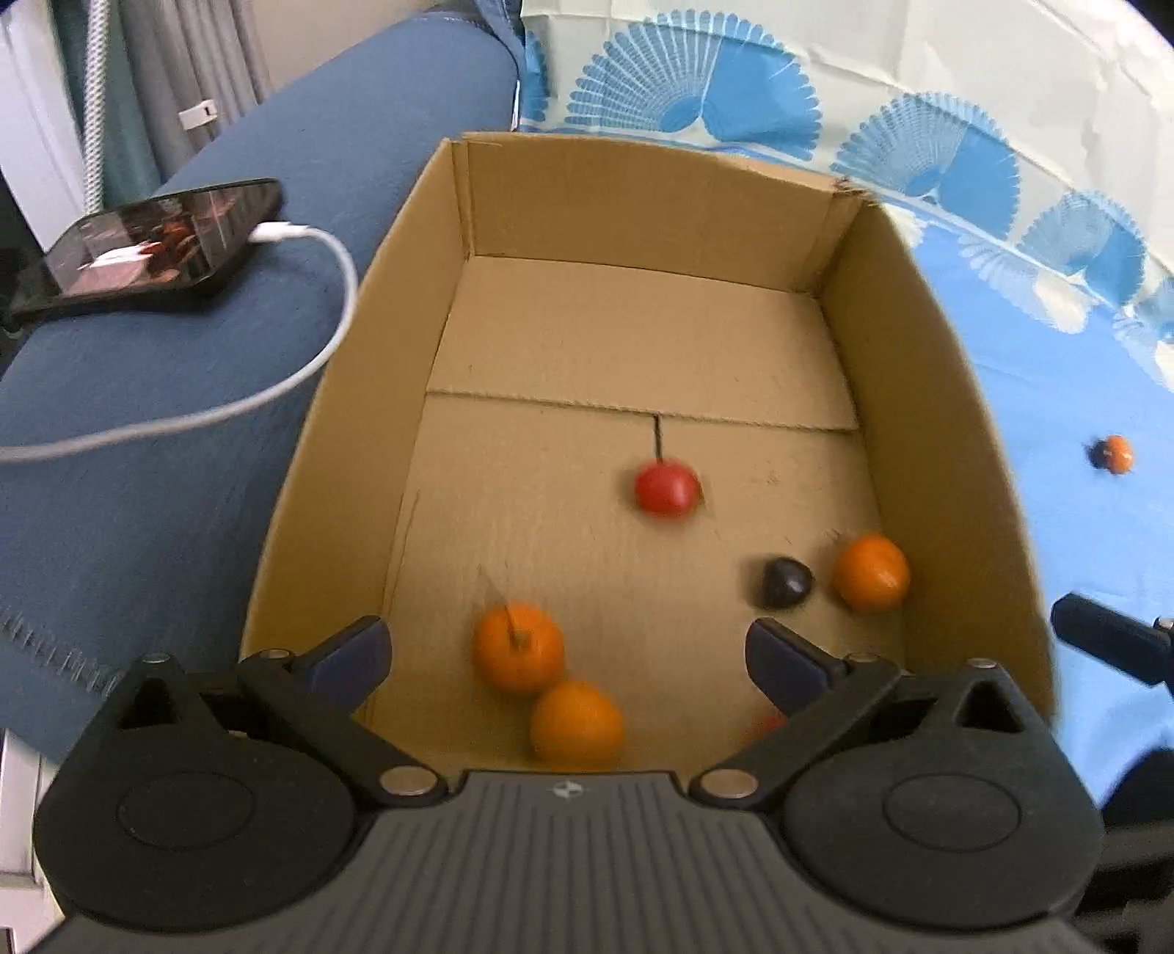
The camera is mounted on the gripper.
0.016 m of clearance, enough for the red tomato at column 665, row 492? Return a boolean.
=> false
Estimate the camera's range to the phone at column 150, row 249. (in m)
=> 0.17 m
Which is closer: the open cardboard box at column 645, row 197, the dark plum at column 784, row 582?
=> the dark plum
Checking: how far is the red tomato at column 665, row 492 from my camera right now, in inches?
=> 11 in
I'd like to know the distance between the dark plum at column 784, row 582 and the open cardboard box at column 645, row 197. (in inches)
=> 10 in
